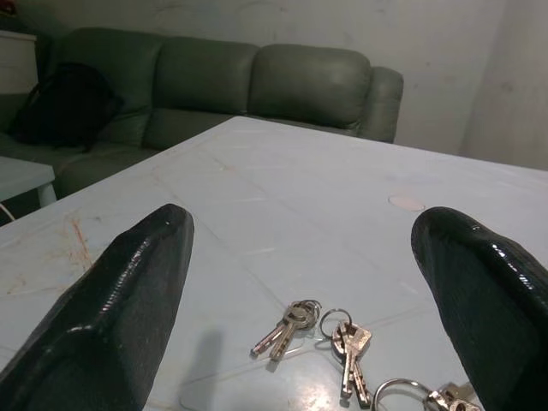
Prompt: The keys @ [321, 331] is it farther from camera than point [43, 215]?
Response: No.

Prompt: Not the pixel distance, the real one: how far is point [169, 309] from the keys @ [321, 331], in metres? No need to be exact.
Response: Somewhere around 0.17 m.

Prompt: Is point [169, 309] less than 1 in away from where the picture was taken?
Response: No.

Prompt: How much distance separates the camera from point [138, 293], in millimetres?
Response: Depth: 65 mm.

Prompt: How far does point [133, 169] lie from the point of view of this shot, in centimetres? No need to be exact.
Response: Roughly 48 cm.

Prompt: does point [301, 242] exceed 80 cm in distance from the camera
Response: No.

